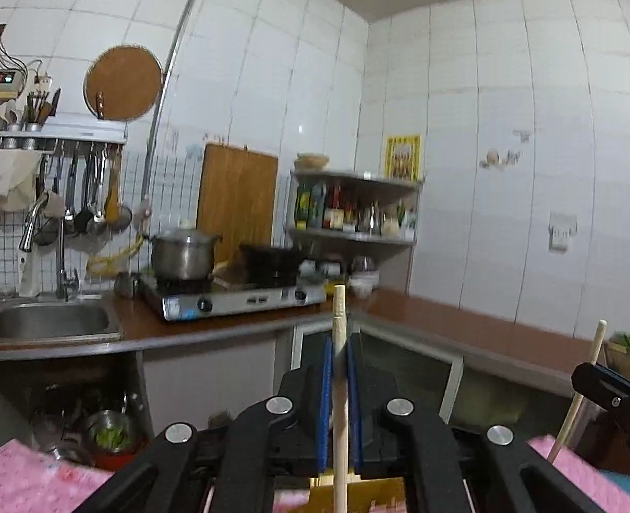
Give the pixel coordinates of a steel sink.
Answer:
(46, 321)

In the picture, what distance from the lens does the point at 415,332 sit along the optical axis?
1159 millimetres

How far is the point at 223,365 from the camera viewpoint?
1.080 metres

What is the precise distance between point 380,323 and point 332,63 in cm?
166.7

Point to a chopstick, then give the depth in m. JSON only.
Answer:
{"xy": [340, 480], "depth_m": 0.111}

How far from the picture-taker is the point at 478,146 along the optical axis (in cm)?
150.4

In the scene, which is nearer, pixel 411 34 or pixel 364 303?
pixel 364 303

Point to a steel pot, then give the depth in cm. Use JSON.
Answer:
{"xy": [182, 256], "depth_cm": 105.4}

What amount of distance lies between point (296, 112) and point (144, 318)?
1389 mm

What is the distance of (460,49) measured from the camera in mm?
1522

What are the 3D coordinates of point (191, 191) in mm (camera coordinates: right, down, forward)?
(-583, -304, 1415)

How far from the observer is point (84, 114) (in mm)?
993

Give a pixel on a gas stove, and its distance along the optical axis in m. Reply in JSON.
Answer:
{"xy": [234, 298], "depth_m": 1.088}

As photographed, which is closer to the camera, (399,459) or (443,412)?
(399,459)

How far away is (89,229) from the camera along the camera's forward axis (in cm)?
101.3

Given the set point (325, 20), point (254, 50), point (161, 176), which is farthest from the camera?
point (325, 20)

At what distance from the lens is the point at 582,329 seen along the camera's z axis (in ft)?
3.600

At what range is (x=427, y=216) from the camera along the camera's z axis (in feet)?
5.723

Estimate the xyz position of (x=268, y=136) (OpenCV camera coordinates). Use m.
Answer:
(-0.257, -0.652, 1.659)

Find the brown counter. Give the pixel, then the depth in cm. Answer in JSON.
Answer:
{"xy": [469, 329], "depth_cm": 121.2}

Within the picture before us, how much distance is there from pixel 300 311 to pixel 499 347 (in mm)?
791

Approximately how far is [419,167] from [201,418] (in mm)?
1697
